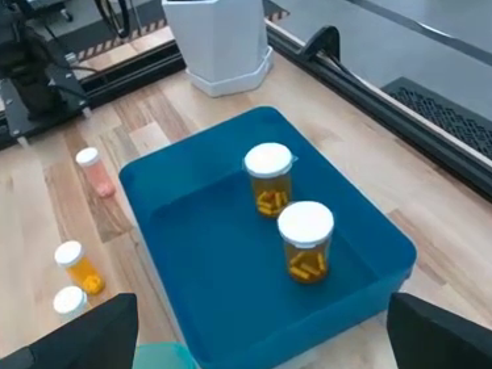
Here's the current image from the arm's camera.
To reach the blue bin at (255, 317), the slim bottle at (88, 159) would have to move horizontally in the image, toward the right.
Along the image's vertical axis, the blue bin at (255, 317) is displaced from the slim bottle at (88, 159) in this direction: down.
